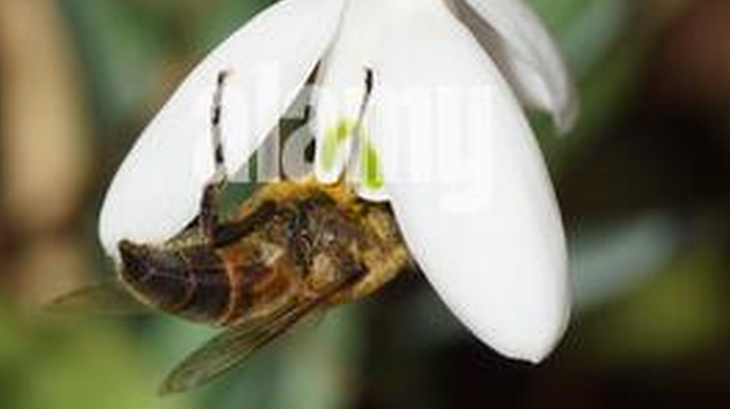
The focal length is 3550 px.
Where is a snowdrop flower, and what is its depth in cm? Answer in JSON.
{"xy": [405, 120], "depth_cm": 14.7}
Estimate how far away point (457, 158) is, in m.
0.146
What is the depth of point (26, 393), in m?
0.194
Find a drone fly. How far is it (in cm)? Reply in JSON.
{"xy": [255, 263], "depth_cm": 15.2}
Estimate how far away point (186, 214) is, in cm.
15.1
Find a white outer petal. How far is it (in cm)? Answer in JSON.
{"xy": [468, 181], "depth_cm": 14.6}
